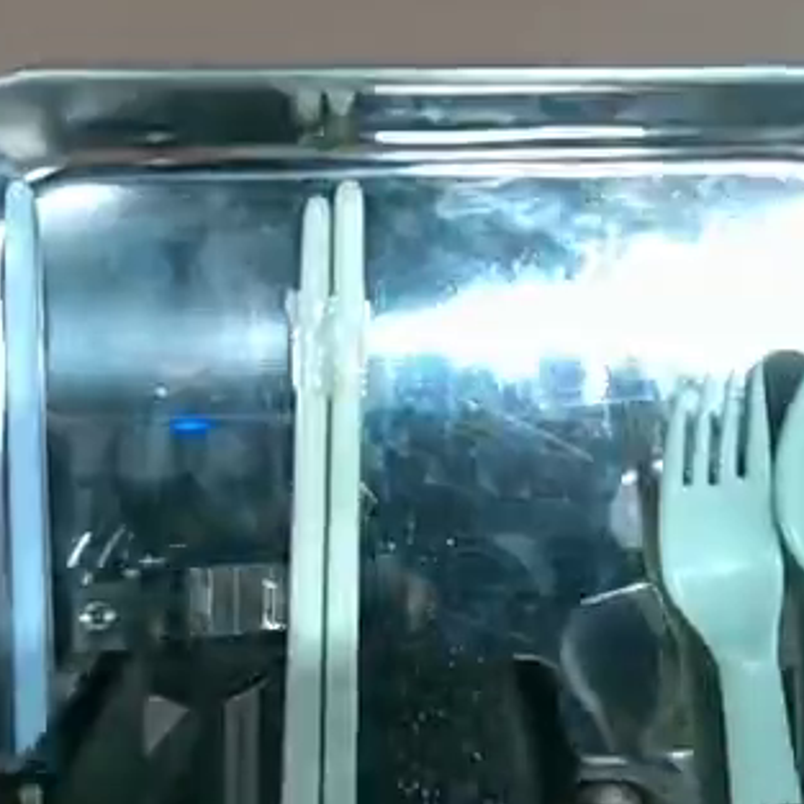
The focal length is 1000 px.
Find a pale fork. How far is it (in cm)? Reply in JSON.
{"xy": [720, 548], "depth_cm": 20.0}
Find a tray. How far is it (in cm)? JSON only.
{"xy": [594, 240], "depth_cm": 19.9}
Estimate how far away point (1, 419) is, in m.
0.182
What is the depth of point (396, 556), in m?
0.192
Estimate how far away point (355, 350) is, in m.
0.191
